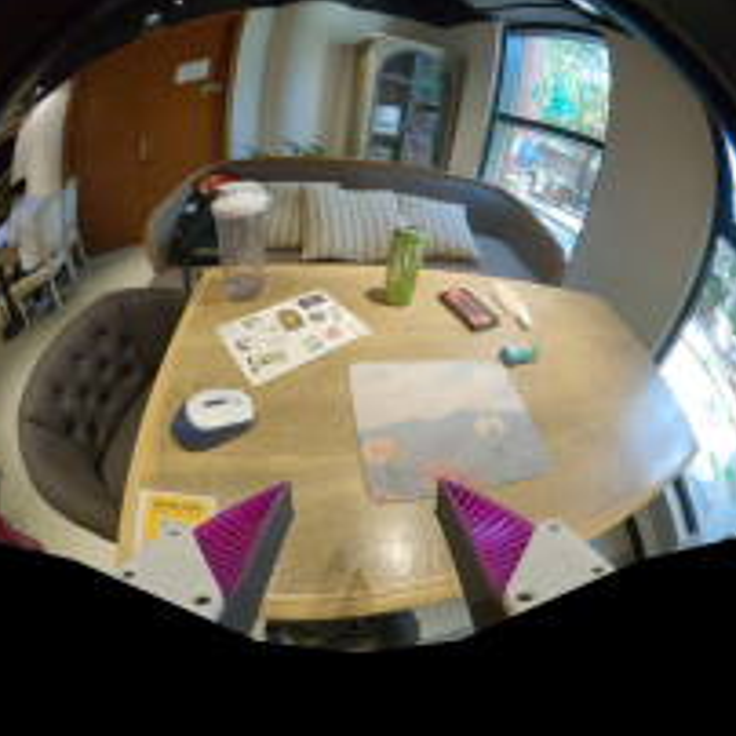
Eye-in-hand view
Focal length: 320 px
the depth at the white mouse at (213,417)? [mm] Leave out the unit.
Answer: 338
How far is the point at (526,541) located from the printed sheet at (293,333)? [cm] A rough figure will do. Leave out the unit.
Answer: 46
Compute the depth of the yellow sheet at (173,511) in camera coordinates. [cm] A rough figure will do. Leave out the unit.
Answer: 27
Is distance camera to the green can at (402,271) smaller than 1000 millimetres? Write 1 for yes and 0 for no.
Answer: 1
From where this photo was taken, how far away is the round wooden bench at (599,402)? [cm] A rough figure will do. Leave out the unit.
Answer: 47
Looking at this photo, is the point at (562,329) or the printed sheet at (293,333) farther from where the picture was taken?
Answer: point at (562,329)
